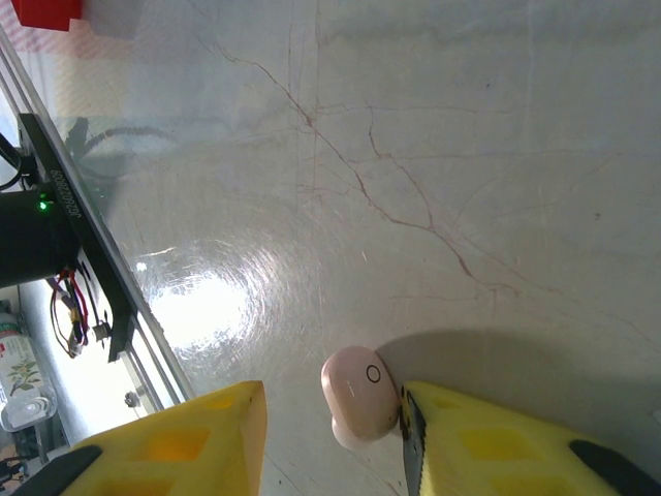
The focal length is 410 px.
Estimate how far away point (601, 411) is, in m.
0.065
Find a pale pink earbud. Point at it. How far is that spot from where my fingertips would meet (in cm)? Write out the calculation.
Where the fingertips would meet: pixel (332, 402), depth ≈ 9.3 cm
Pale pink earbud: pixel (362, 395), depth ≈ 9.2 cm
Ahead = object depth − fingertip depth = 9.2 − 9.3 = -0.1 cm
Right of the fingertips ≈ 0.7 cm
Down from the fingertips ≈ -0.2 cm
Distance = √(ahead² + right² + down²) = √((-0.1)² + 0.7² + (-0.2)²) = 0.7 cm
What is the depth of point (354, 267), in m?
0.098
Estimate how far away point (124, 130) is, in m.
0.185
